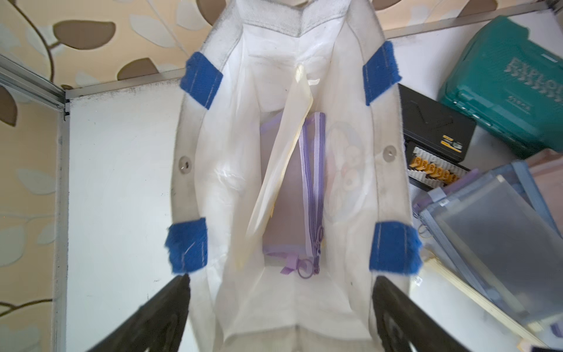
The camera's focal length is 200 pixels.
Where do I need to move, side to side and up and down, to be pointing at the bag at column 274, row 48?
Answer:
7mm to the left; 108mm up
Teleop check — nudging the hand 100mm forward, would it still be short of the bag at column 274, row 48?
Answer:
Yes
